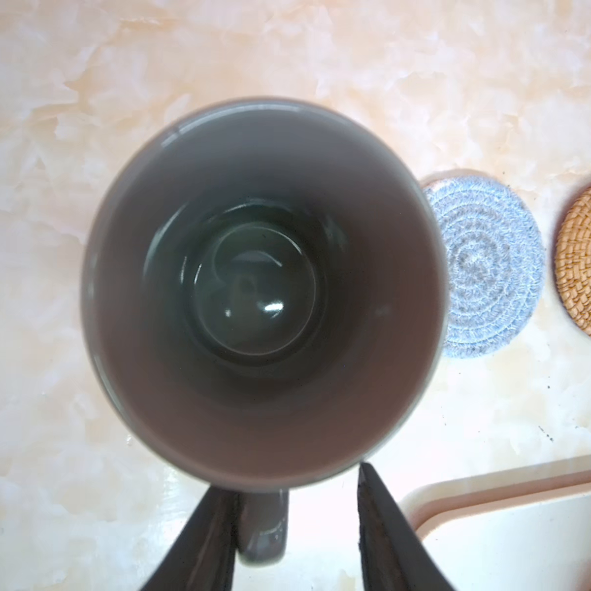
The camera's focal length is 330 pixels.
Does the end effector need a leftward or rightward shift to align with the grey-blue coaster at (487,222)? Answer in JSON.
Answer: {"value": "right"}
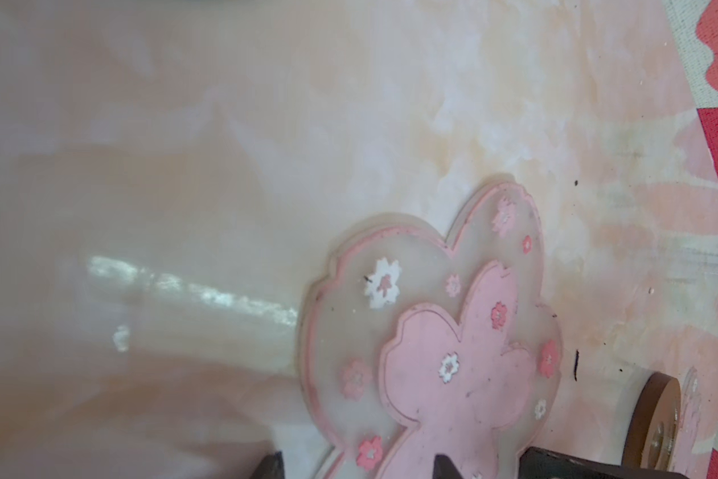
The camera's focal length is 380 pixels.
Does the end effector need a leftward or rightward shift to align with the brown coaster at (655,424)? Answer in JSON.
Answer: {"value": "right"}
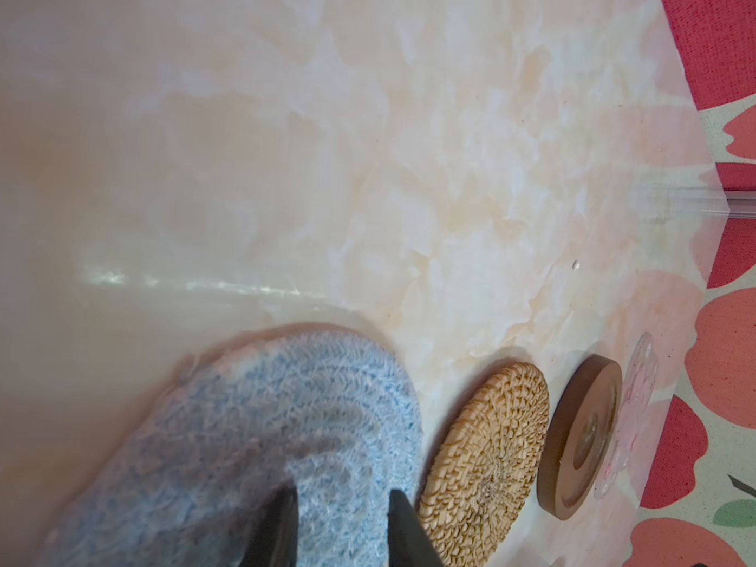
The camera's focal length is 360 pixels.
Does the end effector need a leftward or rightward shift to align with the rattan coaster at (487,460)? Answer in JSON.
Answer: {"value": "right"}
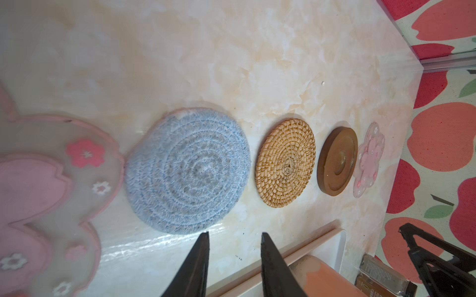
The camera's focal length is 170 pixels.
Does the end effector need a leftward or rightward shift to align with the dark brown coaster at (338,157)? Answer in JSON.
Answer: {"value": "right"}
